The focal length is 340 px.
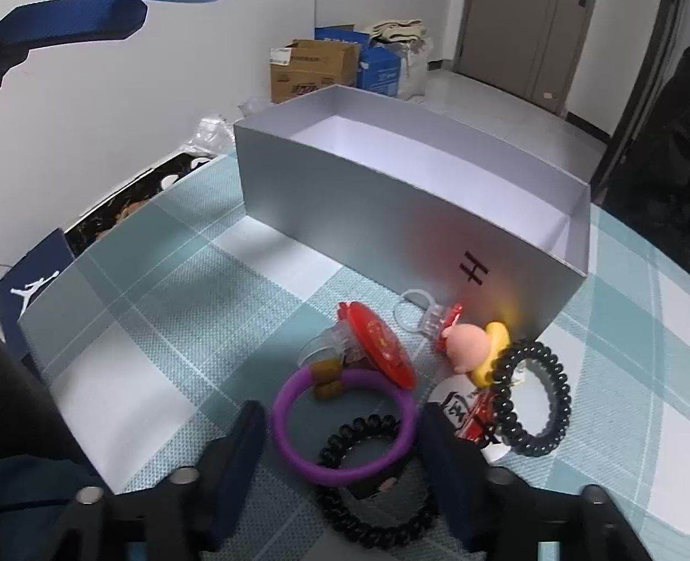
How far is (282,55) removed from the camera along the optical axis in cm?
92.8

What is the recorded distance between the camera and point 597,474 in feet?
0.351

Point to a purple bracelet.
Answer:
(291, 451)

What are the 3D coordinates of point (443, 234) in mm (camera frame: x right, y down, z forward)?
(39, -19, 132)

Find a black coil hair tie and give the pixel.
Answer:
(373,522)

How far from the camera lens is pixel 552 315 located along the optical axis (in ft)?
0.396

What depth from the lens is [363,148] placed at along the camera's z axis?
0.239 metres

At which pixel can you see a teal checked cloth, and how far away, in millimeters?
(169,314), 155 millimeters

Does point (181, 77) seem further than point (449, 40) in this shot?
No

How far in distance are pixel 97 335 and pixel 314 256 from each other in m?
0.128

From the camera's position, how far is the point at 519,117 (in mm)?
1601

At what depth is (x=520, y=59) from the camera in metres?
1.728

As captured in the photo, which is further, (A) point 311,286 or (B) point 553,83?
(B) point 553,83

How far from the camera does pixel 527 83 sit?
5.945ft

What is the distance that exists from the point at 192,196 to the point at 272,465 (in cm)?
18.7

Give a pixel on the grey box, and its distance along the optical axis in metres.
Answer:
(390, 203), 0.139 metres

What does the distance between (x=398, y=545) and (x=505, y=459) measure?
5.8 cm

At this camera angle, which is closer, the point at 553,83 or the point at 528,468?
the point at 528,468

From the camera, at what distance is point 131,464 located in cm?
10.4

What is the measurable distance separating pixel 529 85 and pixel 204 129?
210.4 cm

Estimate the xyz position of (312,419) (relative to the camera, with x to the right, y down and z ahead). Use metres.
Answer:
(-0.013, 0.055, 0.126)
